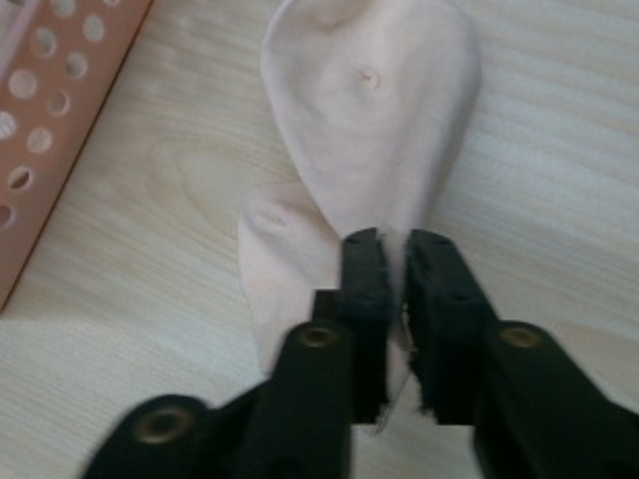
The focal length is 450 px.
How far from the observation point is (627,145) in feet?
0.498

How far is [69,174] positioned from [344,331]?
0.161m

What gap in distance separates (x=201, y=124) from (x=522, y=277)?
13.5 centimetres

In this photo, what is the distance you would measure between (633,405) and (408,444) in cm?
7.8

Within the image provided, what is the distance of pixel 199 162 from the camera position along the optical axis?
18.0 cm

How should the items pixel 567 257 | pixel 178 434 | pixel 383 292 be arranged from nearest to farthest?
pixel 178 434 → pixel 383 292 → pixel 567 257

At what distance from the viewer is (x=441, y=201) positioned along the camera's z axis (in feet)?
0.530

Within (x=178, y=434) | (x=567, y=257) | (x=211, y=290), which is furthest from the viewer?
(x=211, y=290)

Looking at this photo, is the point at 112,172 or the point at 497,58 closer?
the point at 497,58

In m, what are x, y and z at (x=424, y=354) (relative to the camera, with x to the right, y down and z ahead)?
(0.019, 0.021, 0.079)

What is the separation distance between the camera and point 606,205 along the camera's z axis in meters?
0.151

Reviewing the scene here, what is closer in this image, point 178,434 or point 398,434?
point 178,434

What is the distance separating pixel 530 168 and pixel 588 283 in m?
0.046

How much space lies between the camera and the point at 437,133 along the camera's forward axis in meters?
0.138

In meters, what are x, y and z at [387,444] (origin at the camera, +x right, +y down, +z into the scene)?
(0.024, 0.073, 0.157)

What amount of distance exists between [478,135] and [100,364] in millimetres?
168

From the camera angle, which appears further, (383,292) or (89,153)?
(89,153)

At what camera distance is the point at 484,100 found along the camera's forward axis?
0.162 m

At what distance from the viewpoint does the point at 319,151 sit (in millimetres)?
164

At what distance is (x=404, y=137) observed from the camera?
0.484 ft

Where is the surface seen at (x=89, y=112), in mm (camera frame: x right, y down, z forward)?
(-89, -50, 182)

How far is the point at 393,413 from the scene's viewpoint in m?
0.157

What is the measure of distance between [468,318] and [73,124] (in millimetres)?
166
